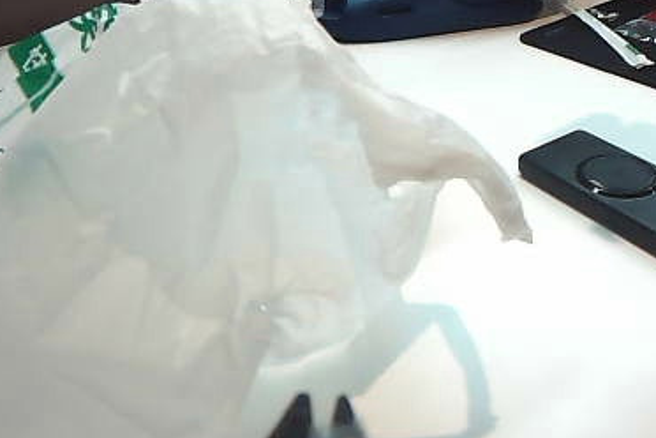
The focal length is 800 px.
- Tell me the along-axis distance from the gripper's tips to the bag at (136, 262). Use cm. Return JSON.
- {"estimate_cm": 18.4}
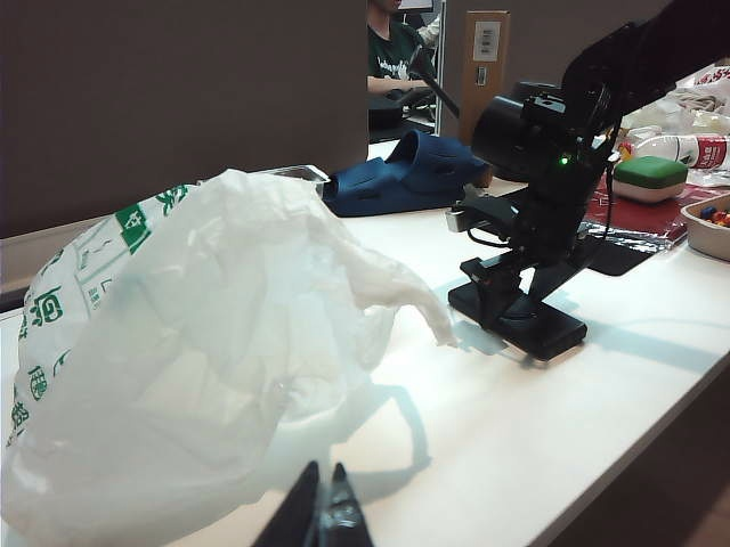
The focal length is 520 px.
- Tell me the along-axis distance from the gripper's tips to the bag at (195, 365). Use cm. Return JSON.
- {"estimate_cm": 18.3}
